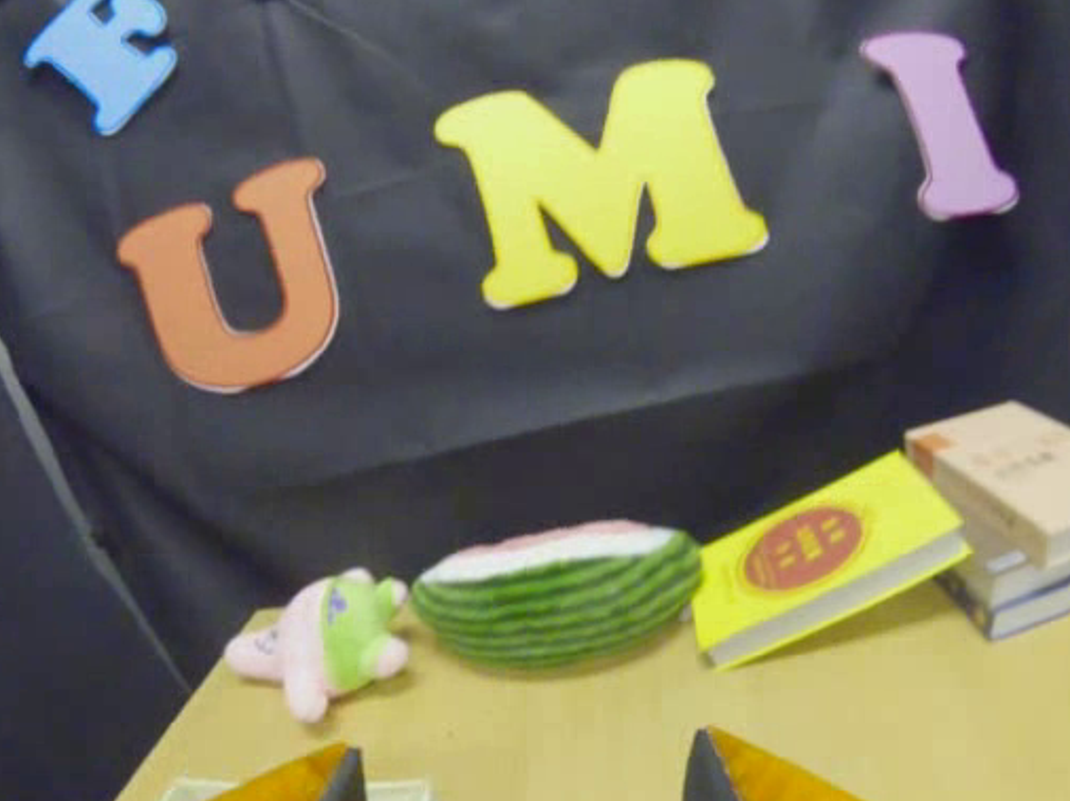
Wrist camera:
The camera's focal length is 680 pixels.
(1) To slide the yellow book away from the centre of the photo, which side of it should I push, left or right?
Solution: Left
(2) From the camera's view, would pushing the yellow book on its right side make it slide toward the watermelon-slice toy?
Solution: Yes
